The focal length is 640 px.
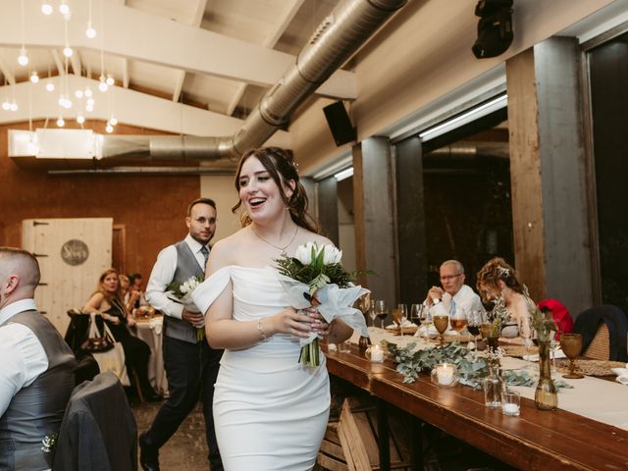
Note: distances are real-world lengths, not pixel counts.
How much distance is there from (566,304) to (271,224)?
3.20 m

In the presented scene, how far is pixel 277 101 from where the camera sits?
24.4 feet

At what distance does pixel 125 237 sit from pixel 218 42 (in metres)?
5.51

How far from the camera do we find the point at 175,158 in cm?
1087

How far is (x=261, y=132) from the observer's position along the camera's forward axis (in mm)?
8672

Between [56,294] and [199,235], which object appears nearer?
[199,235]

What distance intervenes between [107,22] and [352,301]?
6.97 metres

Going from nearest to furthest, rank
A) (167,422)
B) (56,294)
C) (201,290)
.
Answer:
(201,290) < (167,422) < (56,294)

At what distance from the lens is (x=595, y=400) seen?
6.86 ft

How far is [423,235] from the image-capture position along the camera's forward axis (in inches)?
328

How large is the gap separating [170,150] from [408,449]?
330 inches

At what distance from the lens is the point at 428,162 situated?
959 cm

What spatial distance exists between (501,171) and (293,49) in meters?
3.73

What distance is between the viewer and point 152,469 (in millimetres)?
3738

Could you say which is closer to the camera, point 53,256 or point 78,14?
point 78,14

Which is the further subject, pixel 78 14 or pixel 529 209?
pixel 78 14

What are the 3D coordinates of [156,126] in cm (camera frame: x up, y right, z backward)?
(205, -295, -1195)

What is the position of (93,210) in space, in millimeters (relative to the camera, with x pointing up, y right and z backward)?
(482, -4247, -12305)

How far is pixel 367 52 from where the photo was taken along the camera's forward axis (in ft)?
26.4

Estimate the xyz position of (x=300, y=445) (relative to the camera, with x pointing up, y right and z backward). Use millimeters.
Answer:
(-664, -42, -2014)

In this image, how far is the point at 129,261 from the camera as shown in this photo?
1230 cm

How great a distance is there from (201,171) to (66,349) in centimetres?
1063

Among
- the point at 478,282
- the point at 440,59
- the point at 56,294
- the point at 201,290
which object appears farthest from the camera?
the point at 56,294
